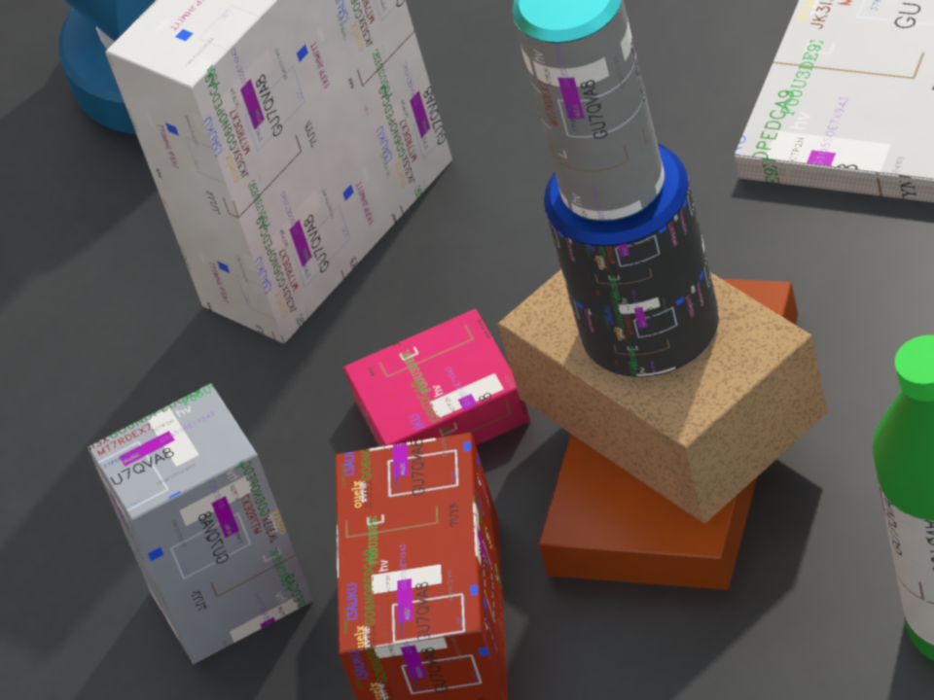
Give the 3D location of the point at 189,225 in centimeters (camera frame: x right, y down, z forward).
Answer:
(-15.6, -7.0, 214.0)

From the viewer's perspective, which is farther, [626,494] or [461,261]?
[461,261]

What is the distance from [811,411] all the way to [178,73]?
38.2 cm

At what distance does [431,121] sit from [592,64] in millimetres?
401

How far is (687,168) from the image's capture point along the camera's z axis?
2200mm

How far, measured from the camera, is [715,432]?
1954 mm

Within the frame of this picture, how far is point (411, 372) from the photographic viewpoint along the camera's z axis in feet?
6.883

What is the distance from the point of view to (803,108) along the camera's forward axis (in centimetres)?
218.6

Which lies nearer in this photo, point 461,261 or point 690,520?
point 690,520

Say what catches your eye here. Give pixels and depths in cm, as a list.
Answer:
- can (591, 104): 183.7 cm

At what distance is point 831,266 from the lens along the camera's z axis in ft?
6.979

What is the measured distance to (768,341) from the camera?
1977 millimetres

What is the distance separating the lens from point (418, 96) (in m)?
2.192

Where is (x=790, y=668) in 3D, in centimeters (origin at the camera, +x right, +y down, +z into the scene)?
(16.6, 16.3, 195.1)

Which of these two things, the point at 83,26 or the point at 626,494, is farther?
the point at 83,26

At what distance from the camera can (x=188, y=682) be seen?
2.025m

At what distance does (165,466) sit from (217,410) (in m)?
0.042

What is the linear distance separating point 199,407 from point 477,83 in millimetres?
385
